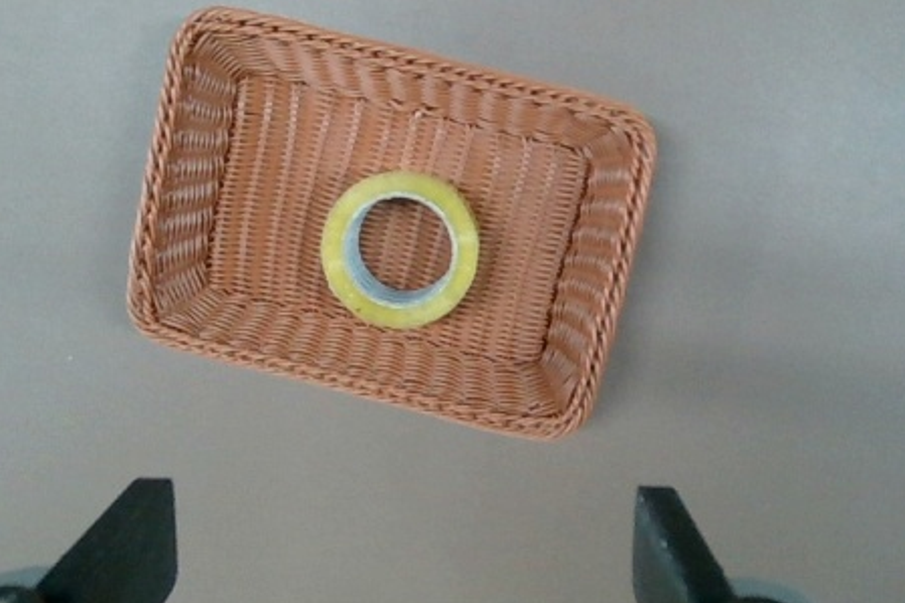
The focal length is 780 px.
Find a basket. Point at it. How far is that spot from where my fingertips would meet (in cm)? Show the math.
Where the fingertips would meet: at (406, 528), depth ≈ 16.4 cm
Basket: at (281, 111), depth ≈ 60.0 cm
Forward = object depth - fingertip depth = 60.0 - 16.4 = 43.6 cm
Right of the fingertips ≈ -12.4 cm
Down from the fingertips ≈ -15.5 cm
Straight-line distance = √(forward² + right² + down²) = √(43.6² + (-12.4)² + (-15.5)²) = 47.9 cm
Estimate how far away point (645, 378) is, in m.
0.611
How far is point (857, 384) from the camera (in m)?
0.605
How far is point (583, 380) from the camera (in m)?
0.557
